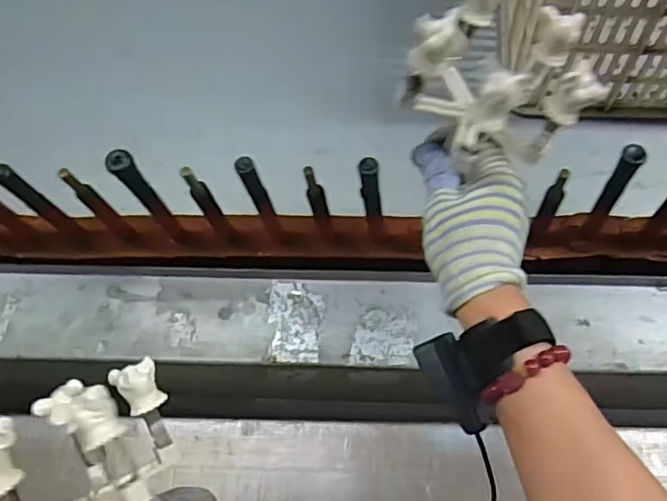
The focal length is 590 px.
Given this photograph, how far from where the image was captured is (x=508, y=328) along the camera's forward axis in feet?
1.173

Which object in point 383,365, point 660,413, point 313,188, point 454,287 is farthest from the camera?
point 660,413

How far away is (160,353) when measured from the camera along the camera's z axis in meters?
0.584

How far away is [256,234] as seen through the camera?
0.583 metres

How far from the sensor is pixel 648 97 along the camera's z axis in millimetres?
611

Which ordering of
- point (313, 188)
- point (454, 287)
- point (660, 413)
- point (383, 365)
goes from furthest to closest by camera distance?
point (660, 413)
point (383, 365)
point (313, 188)
point (454, 287)

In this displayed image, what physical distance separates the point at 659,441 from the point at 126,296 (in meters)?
0.622

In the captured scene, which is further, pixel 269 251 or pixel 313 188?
pixel 269 251

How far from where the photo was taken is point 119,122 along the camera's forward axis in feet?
2.408

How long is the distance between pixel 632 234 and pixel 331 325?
1.016 ft

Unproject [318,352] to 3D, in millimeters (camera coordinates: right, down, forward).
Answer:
(-14, 99, 576)

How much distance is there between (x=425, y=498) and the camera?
67.8cm

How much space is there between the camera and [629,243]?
56.7 cm

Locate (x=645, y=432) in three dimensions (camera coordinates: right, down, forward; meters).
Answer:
(0.372, 0.217, 0.674)

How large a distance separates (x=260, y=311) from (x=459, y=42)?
13.42 inches

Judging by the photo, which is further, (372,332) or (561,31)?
(372,332)

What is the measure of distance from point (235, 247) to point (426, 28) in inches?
12.41

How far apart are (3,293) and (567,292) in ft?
1.858

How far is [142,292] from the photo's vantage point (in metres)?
0.615

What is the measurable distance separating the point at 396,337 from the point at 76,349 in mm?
314

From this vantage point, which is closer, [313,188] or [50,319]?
[313,188]

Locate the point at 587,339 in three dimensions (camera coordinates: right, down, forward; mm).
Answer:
(248, 87, 561)

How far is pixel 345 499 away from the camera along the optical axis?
68.2 centimetres
